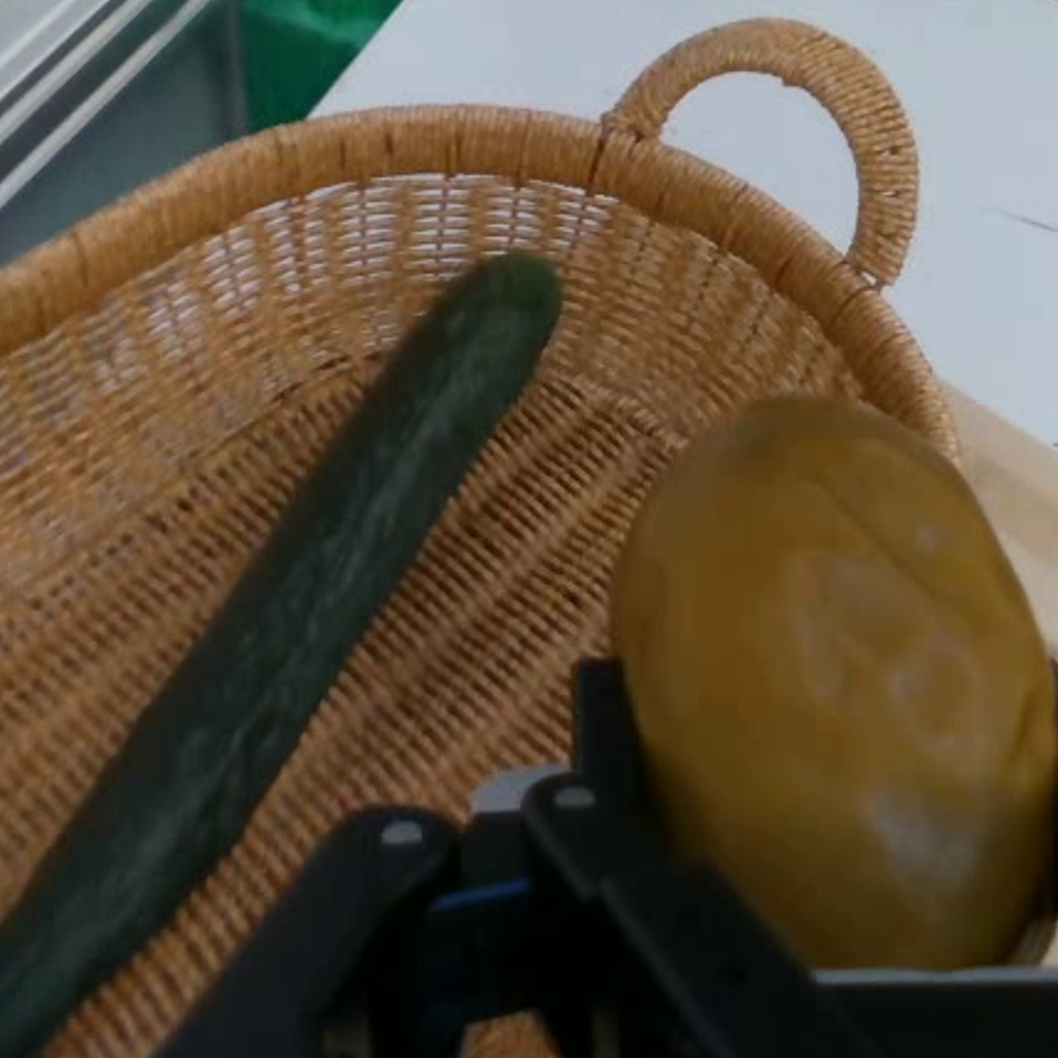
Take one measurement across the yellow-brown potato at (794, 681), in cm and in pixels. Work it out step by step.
Real size: about 4.5 cm
Edges: (625, 681), (1051, 681)
Size in pixels = 1051 - 625 = 426 px
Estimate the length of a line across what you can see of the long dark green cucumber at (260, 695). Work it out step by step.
Real size: about 3.4 cm
Edges: (192, 646), (304, 726)
Size in pixels = sqrt((304 - 192)^2 + (726 - 646)^2) = 138 px
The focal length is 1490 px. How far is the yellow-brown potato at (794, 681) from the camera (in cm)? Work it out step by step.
Depth = focal length * real size / size in pixels = 1490 * 4.5 / 426 = 15.7 cm
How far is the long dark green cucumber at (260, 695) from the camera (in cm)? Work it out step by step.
Depth = focal length * real size / size in pixels = 1490 * 3.4 / 138 = 36.7 cm
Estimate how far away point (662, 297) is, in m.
0.49
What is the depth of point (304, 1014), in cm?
10.6
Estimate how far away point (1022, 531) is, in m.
0.49
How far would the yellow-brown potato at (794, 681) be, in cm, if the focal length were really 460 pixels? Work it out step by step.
Depth = focal length * real size / size in pixels = 460 * 4.5 / 426 = 4.9 cm
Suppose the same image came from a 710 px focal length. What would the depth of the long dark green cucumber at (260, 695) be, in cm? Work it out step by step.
Depth = focal length * real size / size in pixels = 710 * 3.4 / 138 = 17.5 cm
